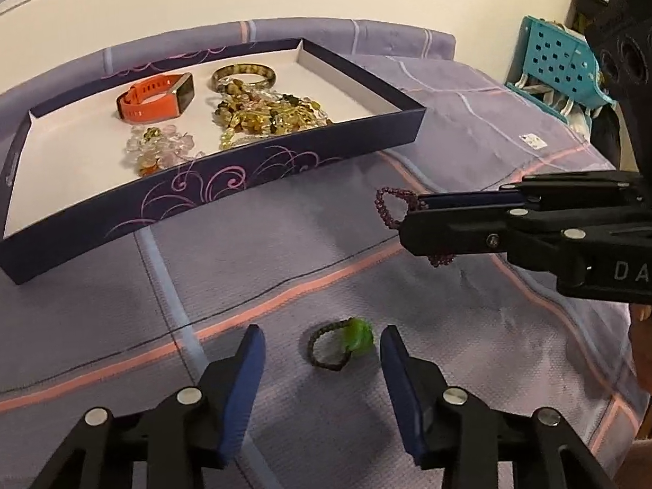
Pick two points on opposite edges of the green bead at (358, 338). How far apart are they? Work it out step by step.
Actual size ≈ 1.4 cm
Edges: (358, 318), (358, 353)
Apparent size = 353 - 318 = 35 px
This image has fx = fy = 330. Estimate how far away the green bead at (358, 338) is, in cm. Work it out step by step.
Depth = focal length × actual size / apparent size = 330 × 1.4 / 35 = 13.2 cm
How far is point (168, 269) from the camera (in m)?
0.14
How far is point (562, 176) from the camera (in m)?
0.13
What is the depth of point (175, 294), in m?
0.13
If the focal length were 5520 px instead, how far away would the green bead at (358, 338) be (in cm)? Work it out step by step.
Depth = focal length × actual size / apparent size = 5520 × 1.4 / 35 = 220.8 cm
